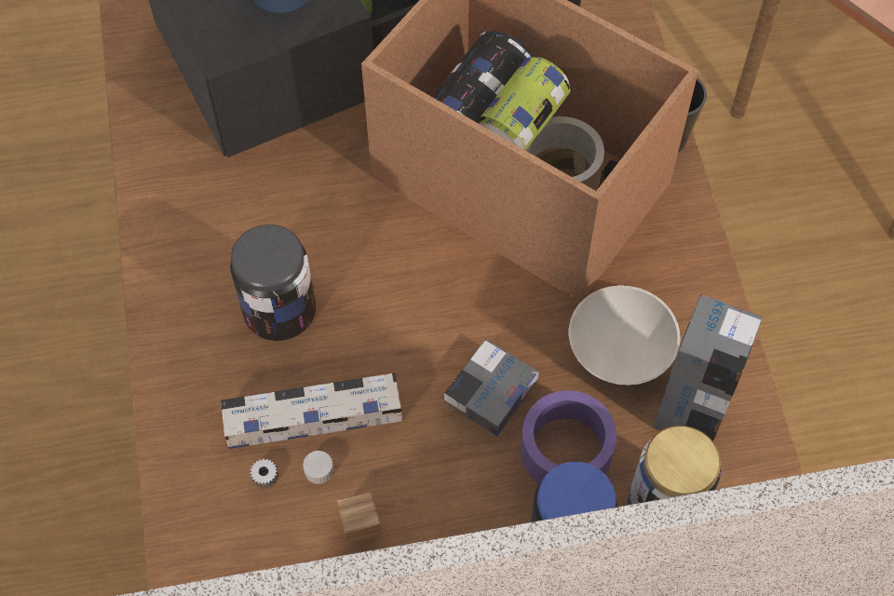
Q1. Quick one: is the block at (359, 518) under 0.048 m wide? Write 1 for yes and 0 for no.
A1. 1

